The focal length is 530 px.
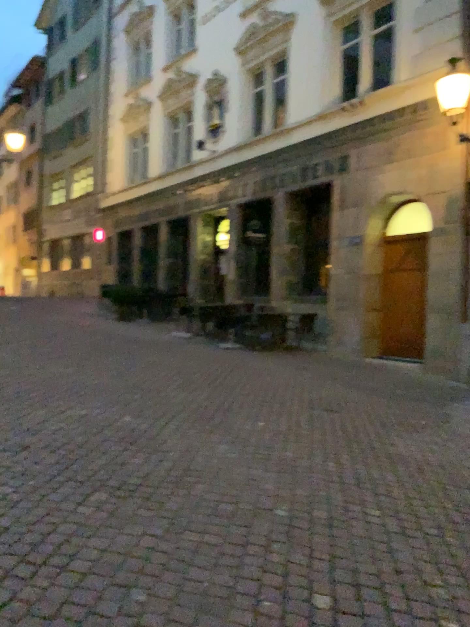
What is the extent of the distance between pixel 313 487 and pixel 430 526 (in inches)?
30.3

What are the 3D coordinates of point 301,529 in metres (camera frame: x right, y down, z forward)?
(0.37, 1.24, 2.93)

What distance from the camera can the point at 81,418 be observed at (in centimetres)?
453

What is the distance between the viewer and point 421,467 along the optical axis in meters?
4.16

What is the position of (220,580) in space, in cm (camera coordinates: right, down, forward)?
(-6, 123, 236)

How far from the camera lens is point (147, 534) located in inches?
106

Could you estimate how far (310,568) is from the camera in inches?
100

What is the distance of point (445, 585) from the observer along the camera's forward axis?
252cm

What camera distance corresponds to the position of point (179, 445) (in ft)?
13.5

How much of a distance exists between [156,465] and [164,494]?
18.9 inches

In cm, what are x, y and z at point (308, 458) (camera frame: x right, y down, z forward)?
(59, 119, 415)

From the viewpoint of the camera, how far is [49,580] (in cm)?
224

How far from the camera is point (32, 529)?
8.63ft

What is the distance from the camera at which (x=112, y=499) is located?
3.04 metres

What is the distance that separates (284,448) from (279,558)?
1.74 metres
